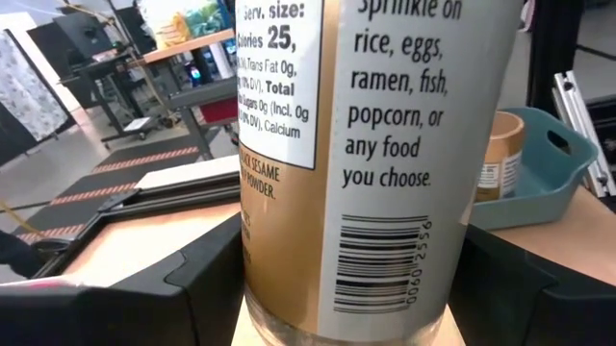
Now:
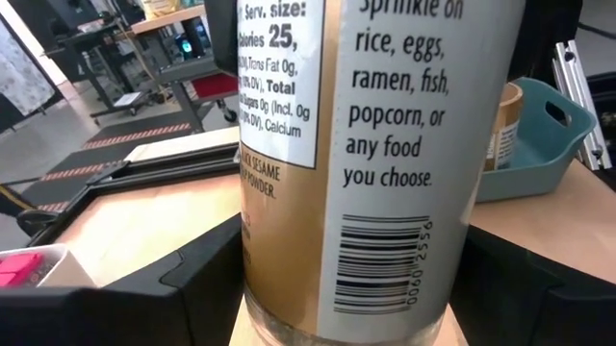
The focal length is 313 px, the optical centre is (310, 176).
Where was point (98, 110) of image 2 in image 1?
[109, 134]
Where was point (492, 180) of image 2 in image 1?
[497, 208]
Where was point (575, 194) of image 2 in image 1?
[582, 222]
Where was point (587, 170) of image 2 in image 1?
[593, 198]
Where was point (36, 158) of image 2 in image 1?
[47, 182]
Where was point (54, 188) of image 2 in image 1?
[63, 212]
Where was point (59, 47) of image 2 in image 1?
[74, 76]
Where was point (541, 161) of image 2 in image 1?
[546, 190]
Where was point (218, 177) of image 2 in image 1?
[227, 204]
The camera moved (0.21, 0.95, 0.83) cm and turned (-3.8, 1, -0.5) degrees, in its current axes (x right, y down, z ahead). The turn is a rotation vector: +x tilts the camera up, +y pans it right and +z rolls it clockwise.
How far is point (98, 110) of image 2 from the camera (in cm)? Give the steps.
Match in image 1: (109, 134)
Lens distortion: small
With the camera's turn undone = (109, 134) rotated by (3.8, -1, 0.5) degrees = (99, 110)
Disparity in x = 99 − 98 = 1 px, too small to triangulate
Depth by eye ≈ 400.8 cm
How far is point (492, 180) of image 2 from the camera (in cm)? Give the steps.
Match in image 1: (497, 208)
Lens distortion: small
With the camera's turn undone = (497, 208) rotated by (3.8, -1, 0.5) degrees = (489, 188)
Disparity in y = 188 − 180 = 8 px, too small to triangulate
Depth by eye ≈ 30.6 cm
